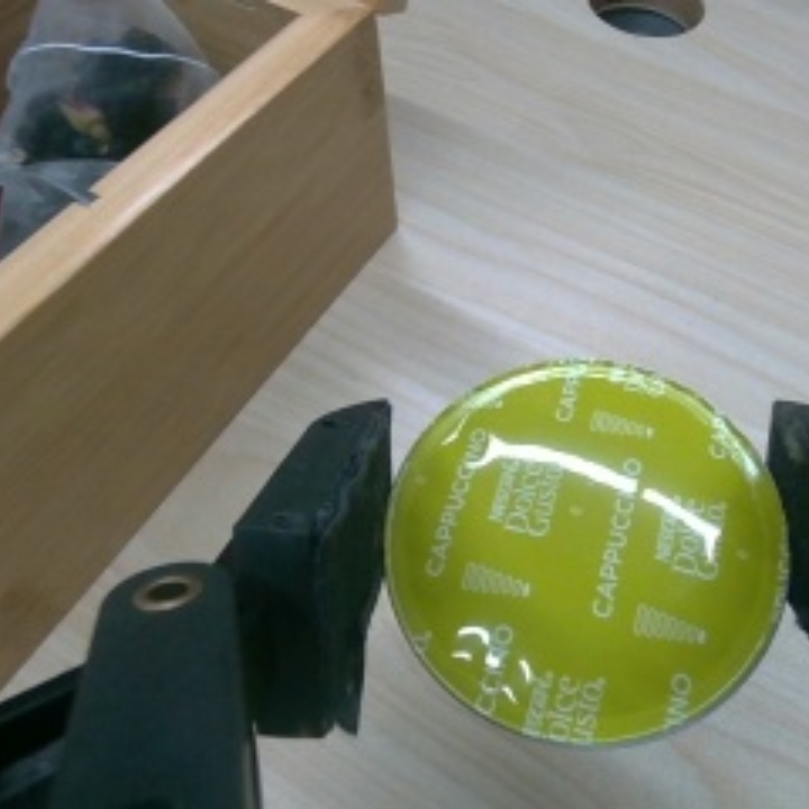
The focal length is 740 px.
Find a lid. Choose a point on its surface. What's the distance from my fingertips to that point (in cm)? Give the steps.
Where the fingertips would meet: pixel (572, 446), depth ≈ 11.2 cm
Lid: pixel (588, 551), depth ≈ 7.9 cm
Ahead = object depth − fingertip depth = 7.9 − 11.2 = -3.3 cm
Right of the fingertips ≈ -0.1 cm
Down from the fingertips ≈ 0.9 cm
Distance = √(ahead² + right² + down²) = √((-3.3)² + (-0.1)² + 0.9²) = 3.4 cm
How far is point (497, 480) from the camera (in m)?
0.083
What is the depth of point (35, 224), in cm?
13.8
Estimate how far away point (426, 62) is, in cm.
28.0
